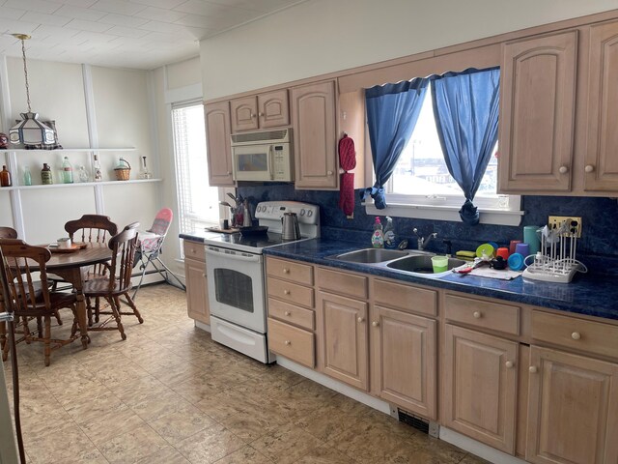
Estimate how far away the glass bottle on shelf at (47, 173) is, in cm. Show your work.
Opposite edges: (45, 163), (47, 184)
True size ≈ 23.3 cm
Size in pixels = √((47 − 45)² + (184 − 163)²) = 21 px
Focal length ≈ 470 px
Distance from the camera = focal length × true size ÷ size in pixels = 470 × 23.3 ÷ 21 = 521.5 cm
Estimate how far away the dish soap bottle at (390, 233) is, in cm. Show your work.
Opposite edges: (388, 215), (390, 247)
True size ≈ 21.4 cm
Size in pixels = √((390 − 388)² + (247 − 215)²) = 32 px
Distance from the camera = focal length × true size ÷ size in pixels = 470 × 21.4 ÷ 32 = 314.3 cm
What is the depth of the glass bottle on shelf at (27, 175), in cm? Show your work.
Opposite edges: (27, 166), (28, 185)
True size ≈ 20.7 cm
Size in pixels = √((28 − 27)² + (185 − 166)²) = 19 px
Distance from the camera = focal length × true size ÷ size in pixels = 470 × 20.7 ÷ 19 = 512.1 cm
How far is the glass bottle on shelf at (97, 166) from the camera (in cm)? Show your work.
Opposite edges: (95, 153), (98, 181)
True size ≈ 32.2 cm
Size in pixels = √((98 − 95)² + (181 − 153)²) = 28 px
Distance from the camera = focal length × true size ÷ size in pixels = 470 × 32.2 ÷ 28 = 540.5 cm
